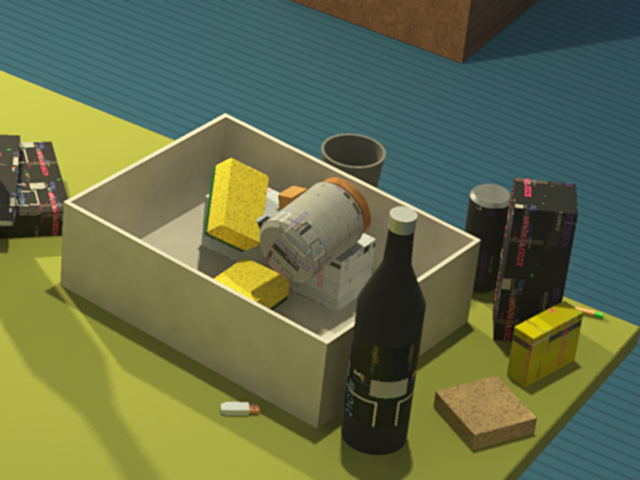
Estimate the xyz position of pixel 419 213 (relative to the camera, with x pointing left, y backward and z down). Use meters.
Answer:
(-0.121, -3.031, -0.032)

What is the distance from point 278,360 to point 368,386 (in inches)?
5.06

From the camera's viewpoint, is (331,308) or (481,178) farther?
(481,178)

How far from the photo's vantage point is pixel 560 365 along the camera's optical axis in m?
2.991

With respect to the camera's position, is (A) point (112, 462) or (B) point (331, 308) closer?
(A) point (112, 462)

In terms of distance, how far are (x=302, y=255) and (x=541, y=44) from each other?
264.4 cm

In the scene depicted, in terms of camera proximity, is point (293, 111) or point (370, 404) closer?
point (370, 404)

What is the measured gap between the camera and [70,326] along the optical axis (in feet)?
9.750

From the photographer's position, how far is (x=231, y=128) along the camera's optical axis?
3.179 metres

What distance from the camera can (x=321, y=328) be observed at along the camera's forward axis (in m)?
3.012

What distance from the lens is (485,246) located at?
10.062 ft

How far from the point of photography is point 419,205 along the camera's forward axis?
4890mm

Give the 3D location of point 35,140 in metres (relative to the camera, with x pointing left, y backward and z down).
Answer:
(0.377, -3.313, -0.132)

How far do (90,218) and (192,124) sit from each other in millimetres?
2118

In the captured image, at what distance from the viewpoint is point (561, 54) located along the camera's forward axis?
5.457 meters

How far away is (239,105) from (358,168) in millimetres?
2051

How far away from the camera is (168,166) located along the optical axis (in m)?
3.118

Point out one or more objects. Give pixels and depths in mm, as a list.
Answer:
- bottle (385, 346): 2738 mm
